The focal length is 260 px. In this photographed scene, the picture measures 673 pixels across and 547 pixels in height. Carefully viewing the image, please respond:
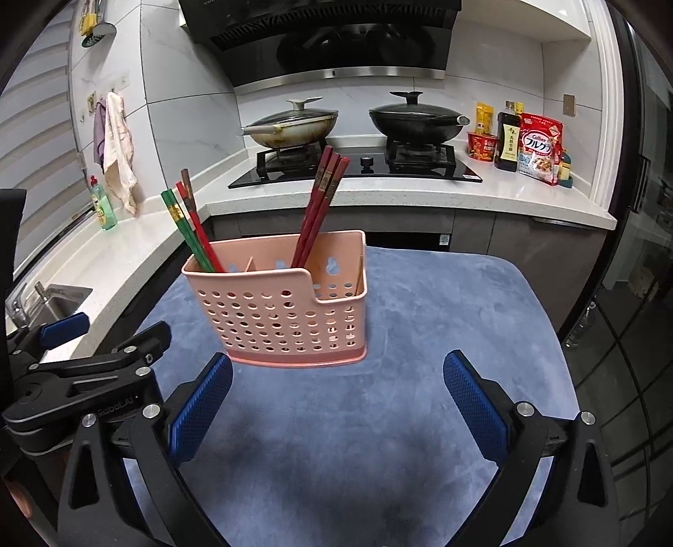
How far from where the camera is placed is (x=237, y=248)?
0.277 m

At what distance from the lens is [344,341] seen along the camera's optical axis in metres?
0.286

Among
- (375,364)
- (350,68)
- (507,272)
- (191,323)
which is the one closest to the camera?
(375,364)

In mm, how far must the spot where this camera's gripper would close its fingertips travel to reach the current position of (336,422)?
163

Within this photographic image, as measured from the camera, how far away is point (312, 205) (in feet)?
0.772

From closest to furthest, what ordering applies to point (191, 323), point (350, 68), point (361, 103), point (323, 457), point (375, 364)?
point (323, 457) → point (375, 364) → point (191, 323) → point (350, 68) → point (361, 103)

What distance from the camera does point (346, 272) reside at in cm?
29.2

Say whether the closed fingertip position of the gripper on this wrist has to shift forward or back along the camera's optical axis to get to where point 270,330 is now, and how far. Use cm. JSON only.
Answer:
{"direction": "forward", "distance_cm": 13.8}

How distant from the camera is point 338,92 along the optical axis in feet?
2.914

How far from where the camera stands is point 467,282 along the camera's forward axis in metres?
0.400

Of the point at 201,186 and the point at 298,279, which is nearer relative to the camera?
the point at 298,279

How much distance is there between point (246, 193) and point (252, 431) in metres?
0.615

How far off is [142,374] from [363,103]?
1.167 meters

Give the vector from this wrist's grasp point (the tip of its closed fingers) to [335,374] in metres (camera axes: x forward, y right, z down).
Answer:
(0.166, -0.005, 0.072)

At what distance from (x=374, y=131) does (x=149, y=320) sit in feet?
3.506

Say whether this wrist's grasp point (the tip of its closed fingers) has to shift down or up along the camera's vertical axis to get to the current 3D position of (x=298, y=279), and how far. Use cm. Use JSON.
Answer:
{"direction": "up", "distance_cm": 3.9}

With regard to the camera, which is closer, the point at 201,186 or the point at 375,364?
the point at 375,364

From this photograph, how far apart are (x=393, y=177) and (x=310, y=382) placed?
1.874 feet

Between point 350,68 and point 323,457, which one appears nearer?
point 323,457

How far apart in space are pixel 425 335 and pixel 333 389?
0.459 ft

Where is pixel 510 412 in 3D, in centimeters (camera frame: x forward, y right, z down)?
(6.0, 5.3, 4.0)

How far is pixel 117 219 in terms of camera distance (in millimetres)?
708

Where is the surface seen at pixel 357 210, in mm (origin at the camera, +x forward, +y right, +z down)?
(631, 48, -181)

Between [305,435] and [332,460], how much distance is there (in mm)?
40

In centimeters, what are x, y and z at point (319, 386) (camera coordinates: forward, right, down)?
(28.4, -2.2, 12.0)

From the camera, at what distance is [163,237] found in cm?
51.2

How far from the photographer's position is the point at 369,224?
0.652 metres
